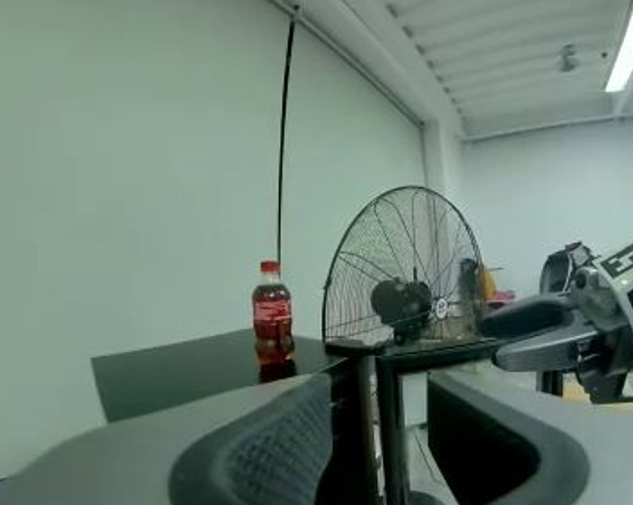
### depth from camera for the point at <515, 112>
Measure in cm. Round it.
243 centimetres

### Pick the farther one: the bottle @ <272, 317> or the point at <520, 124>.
The point at <520, 124>

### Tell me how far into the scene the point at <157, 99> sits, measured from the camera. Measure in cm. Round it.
83 centimetres

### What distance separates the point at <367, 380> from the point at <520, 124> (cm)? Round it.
348 centimetres

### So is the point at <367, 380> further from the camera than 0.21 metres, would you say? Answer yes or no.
Yes

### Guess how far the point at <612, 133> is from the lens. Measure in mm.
1747 millimetres

